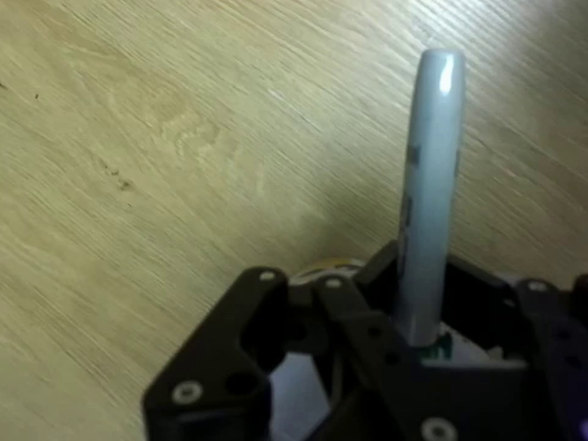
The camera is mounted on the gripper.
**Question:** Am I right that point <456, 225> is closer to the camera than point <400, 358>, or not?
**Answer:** no

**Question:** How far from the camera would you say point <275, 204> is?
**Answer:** 29.3 centimetres

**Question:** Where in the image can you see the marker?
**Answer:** <433, 160>

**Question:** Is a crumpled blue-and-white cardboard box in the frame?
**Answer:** no

